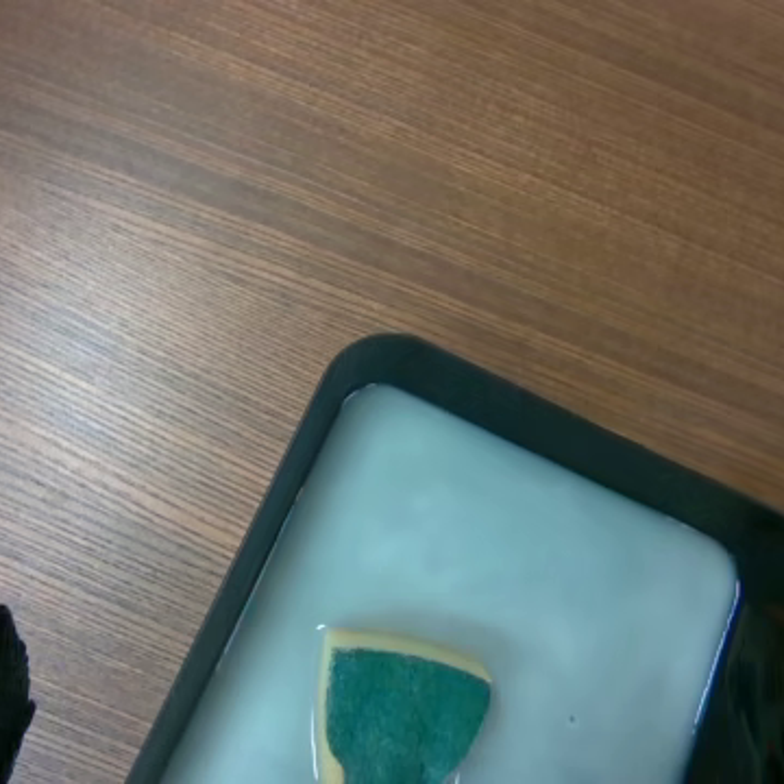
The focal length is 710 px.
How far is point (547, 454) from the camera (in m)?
0.272
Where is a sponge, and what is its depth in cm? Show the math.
Pixel: (406, 689)
Opposite edges: (319, 706), (488, 706)
Size in the image = 488 − 319 = 169 px
Actual size ≈ 5.4 cm
Distance = focal length × actual size / size in the image = 710 × 5.4 / 169 = 22.7 cm
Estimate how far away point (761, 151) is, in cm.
32.9
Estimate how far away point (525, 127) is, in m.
0.319
